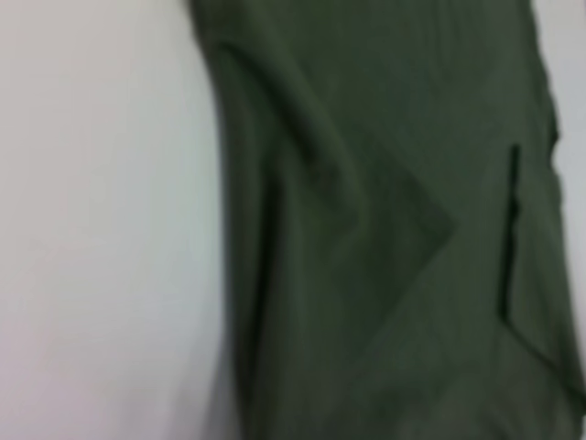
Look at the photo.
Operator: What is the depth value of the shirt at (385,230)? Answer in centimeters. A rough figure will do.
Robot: Measured from the camera, the shirt at (385,230) is 31 cm away.
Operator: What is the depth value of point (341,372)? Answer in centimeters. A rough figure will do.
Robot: Measured from the camera, point (341,372) is 26 cm away.
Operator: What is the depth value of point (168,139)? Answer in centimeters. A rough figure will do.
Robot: Measured from the camera, point (168,139) is 21 cm away.
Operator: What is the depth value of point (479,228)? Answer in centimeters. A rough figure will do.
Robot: Measured from the camera, point (479,228) is 42 cm away.
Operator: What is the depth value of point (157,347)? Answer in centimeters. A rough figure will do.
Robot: Measured from the camera, point (157,347) is 19 cm away.
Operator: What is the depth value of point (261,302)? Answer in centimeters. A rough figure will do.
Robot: Measured from the camera, point (261,302) is 23 cm away.
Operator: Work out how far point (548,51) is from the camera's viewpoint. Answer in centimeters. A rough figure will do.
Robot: The distance between the camera and point (548,51) comes out to 65 cm.
